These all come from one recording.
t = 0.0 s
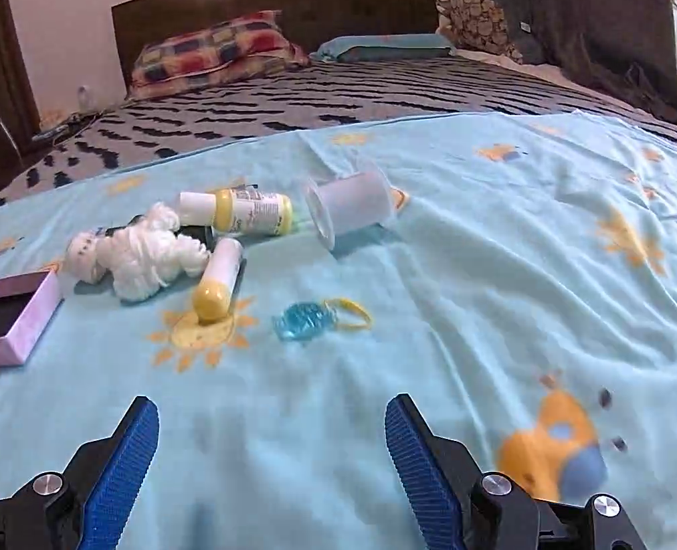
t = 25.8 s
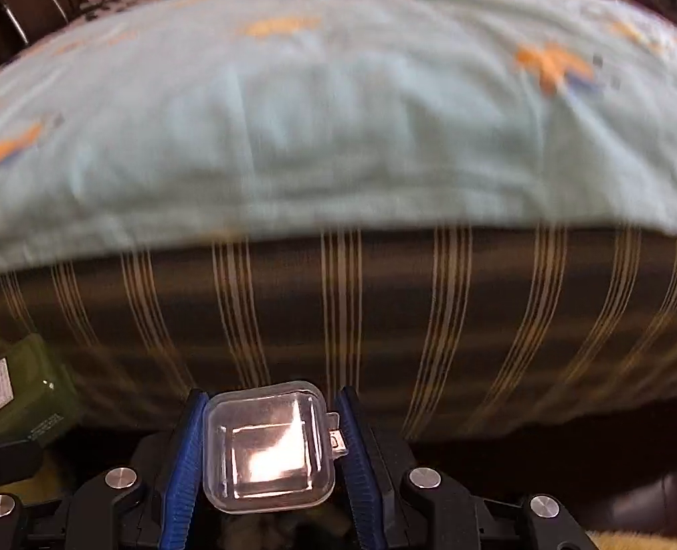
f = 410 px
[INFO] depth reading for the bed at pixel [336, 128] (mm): 136
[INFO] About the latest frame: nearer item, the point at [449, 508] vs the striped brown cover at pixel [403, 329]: point at [449, 508]
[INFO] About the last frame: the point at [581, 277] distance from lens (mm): 139
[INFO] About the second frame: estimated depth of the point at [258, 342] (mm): 159
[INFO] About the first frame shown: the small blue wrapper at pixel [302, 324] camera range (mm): 203
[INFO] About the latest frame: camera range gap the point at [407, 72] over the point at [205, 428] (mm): 56
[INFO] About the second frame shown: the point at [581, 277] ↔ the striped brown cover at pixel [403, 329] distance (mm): 74
